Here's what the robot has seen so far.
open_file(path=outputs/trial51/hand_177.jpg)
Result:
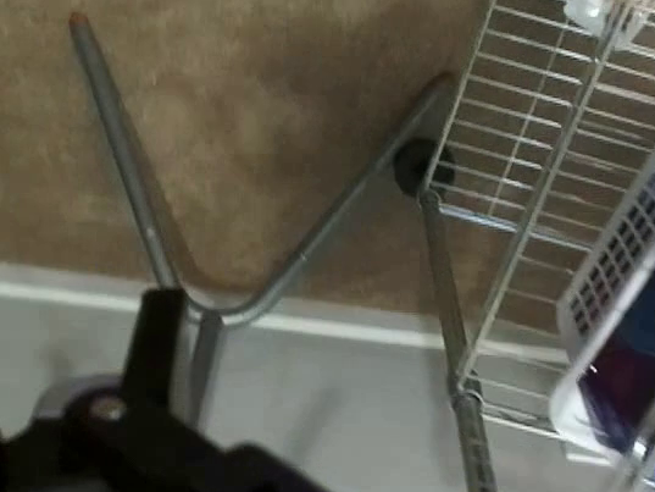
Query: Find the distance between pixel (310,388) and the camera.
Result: 1.35 meters
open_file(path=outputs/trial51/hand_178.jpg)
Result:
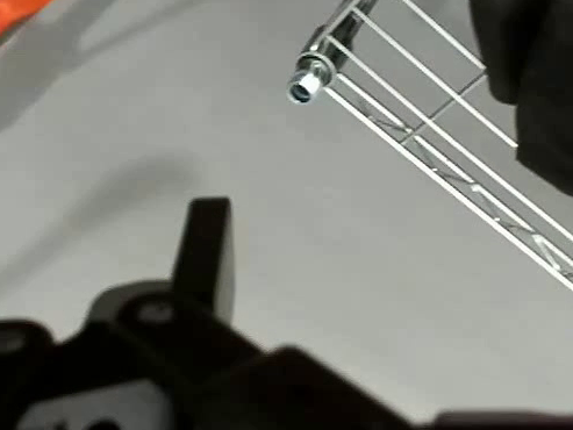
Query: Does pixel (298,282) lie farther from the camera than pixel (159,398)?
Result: yes
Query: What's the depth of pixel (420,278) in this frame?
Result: 0.92 meters
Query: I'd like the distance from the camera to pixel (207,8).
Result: 1.04 meters
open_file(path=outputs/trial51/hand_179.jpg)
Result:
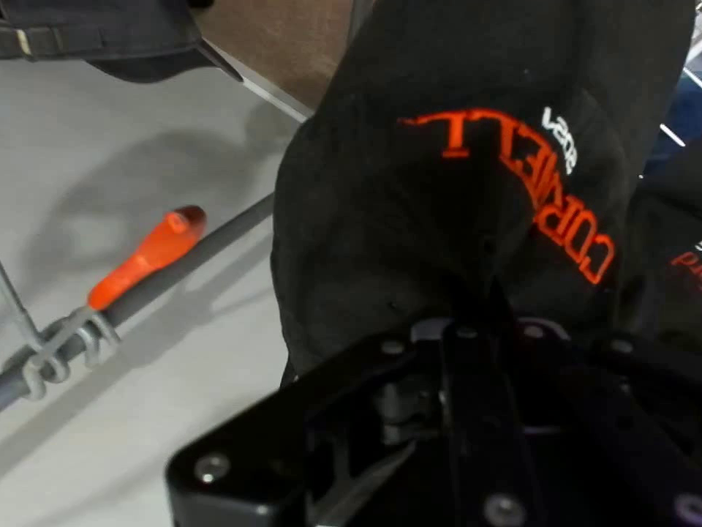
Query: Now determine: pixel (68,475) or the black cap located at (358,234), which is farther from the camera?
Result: pixel (68,475)
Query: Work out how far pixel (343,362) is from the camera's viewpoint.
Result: 0.12 meters
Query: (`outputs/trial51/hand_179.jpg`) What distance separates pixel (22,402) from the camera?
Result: 0.63 meters
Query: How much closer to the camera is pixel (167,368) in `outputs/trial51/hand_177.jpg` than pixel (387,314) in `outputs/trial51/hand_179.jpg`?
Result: 0.03 meters
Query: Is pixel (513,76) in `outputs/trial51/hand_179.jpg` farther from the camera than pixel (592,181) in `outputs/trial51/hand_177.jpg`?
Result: no
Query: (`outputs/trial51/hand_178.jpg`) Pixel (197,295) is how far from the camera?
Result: 0.13 meters
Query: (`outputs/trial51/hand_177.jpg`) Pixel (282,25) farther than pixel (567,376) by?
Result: 0.71 meters
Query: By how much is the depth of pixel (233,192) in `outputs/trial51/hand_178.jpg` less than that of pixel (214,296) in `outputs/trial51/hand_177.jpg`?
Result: 0.65 meters
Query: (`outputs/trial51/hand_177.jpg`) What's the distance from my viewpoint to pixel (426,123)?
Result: 1.37 meters
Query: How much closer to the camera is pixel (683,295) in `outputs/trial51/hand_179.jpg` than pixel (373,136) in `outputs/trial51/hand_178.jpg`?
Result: 0.70 meters
